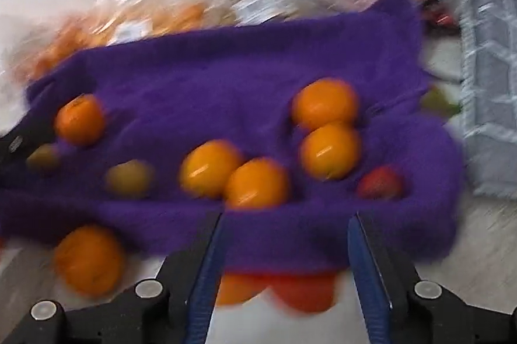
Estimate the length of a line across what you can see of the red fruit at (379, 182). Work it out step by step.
Actual span ≈ 2.5 cm
Edges: (359, 182), (404, 182)
Span in the image = 404 - 359 = 45 px
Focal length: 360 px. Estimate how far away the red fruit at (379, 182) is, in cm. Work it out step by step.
Distance from the camera = focal length × actual span / span in the image = 360 × 2.5 / 45 = 20.0 cm
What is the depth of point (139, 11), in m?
0.398
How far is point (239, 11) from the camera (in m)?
0.352
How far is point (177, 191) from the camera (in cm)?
22.4
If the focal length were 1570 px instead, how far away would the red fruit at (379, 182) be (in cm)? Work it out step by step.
Distance from the camera = focal length × actual span / span in the image = 1570 × 2.5 / 45 = 87.2 cm
